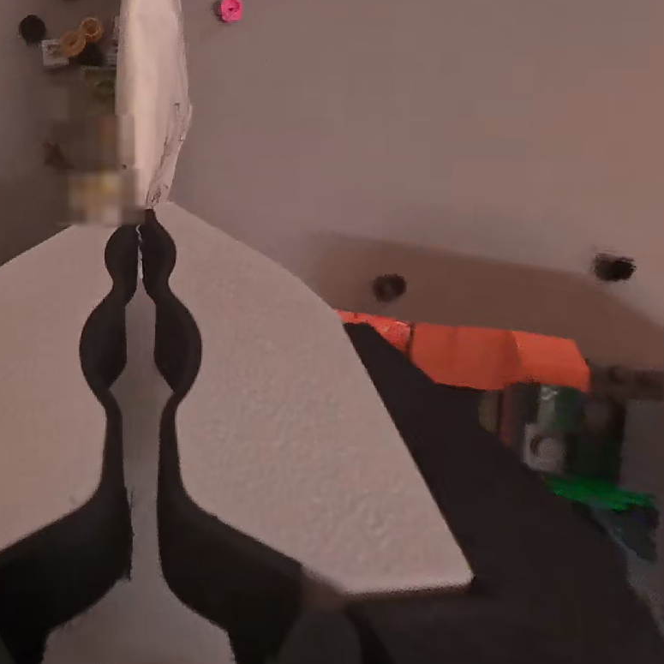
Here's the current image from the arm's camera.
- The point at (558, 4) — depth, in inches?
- The camera is separated from the point at (558, 4) by 9.3 in.
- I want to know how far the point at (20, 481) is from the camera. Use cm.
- Relative to the camera, the point at (20, 481) sits at a depth of 6.9 cm.
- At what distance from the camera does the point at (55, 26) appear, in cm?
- The point at (55, 26) has a depth from the camera of 19.6 cm.
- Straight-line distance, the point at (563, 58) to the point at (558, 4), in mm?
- Going straight from the point at (563, 58) to the point at (558, 4) covers 18 mm.
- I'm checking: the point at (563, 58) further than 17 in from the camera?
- No
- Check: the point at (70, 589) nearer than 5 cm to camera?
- No
